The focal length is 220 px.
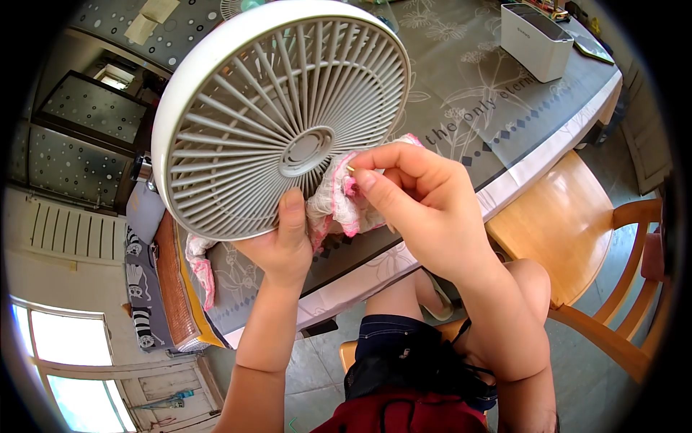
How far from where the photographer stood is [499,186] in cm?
20.1

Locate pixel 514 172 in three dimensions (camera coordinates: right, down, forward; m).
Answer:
(0.204, -0.062, 0.195)

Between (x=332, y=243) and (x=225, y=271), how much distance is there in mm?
240

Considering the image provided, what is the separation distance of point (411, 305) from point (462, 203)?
461mm

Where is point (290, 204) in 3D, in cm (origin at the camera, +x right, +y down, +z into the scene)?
(-3.5, -1.4, 15.2)

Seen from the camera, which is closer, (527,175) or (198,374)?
(527,175)

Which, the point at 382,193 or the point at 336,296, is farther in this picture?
the point at 336,296

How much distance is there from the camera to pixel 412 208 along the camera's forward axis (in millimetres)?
131

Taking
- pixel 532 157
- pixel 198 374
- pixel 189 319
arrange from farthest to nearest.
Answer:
pixel 198 374
pixel 189 319
pixel 532 157

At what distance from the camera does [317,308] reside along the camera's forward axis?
0.285 metres

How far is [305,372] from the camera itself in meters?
1.131

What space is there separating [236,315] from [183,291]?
4.007 ft

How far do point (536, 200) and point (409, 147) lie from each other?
0.559 metres

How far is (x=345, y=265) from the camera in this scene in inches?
10.97

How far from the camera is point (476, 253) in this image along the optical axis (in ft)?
0.397

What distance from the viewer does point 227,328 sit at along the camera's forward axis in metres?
0.364

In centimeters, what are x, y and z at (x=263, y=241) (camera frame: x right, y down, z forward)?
(-6.5, 1.4, 17.9)

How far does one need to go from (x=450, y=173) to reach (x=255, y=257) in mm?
165

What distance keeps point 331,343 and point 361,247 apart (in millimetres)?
1018

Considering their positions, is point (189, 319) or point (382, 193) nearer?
point (382, 193)

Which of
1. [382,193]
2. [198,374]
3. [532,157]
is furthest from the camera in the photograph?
[198,374]

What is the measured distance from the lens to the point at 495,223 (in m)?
0.476

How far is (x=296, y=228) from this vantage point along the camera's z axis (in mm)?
164
